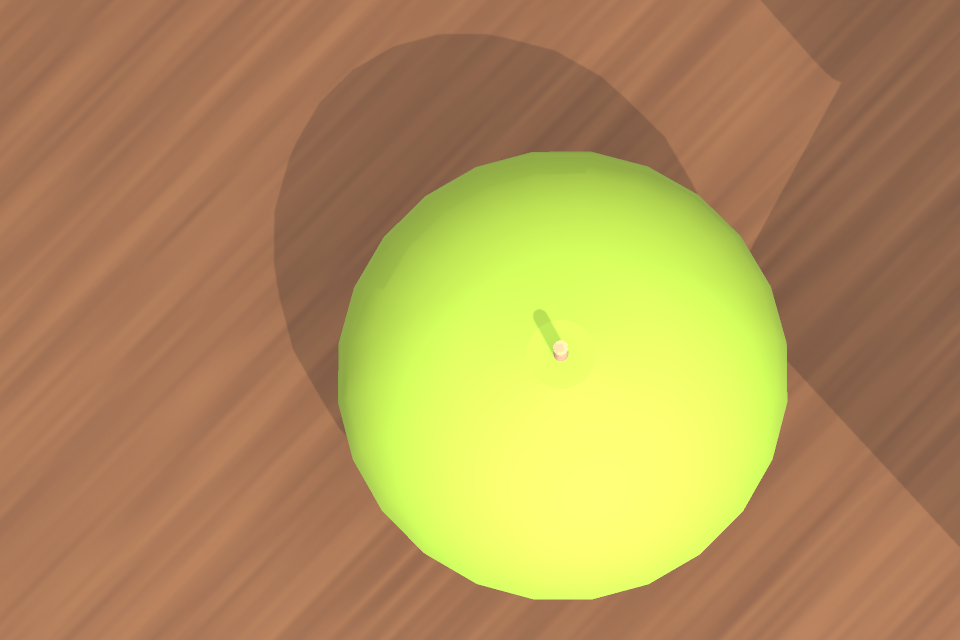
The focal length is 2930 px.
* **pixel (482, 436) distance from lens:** 50.0 cm
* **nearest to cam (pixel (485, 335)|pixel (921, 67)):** pixel (485, 335)
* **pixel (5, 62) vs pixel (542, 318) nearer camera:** pixel (542, 318)
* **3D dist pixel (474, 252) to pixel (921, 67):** 12.0 cm
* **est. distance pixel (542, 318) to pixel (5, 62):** 14.5 cm
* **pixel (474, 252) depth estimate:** 50.6 cm
